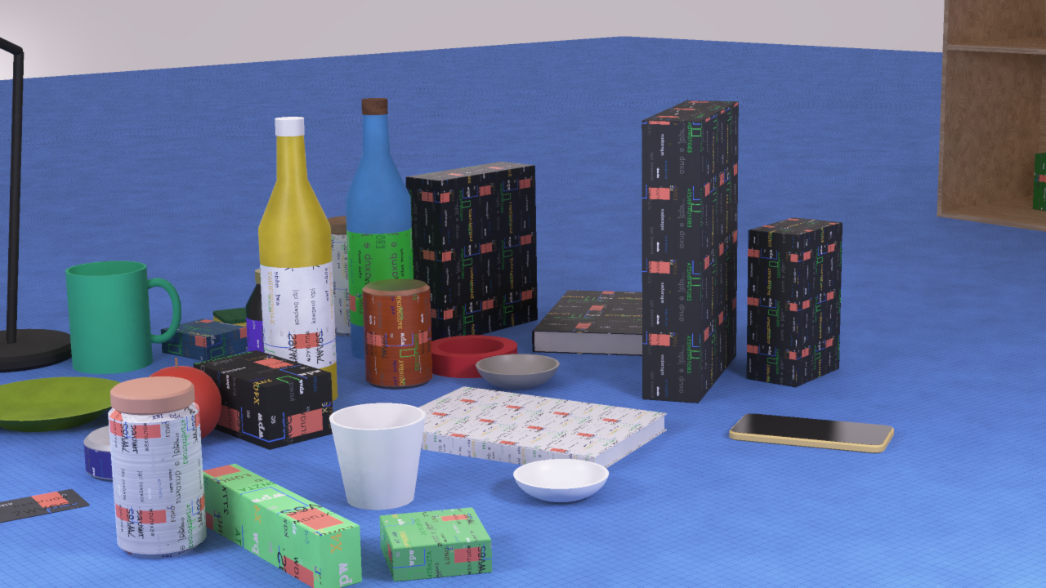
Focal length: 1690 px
Which is the far one, the mug near column 113, row 316 or the cup near column 378, row 452?
the mug
Tell me how far into the scene the box near column 793, row 300 sits, measured from the camera.
around 1.80 metres
Camera-to-spot at pixel column 40, row 417 range?
around 1.74 metres
Going by depth from the camera, is the spot at pixel column 800, row 306 the nearer one relative to the spot at pixel column 129, row 473? Answer yes or no.
no
Estimate the camera's range to the spot at pixel column 453, row 403.
around 1.72 metres
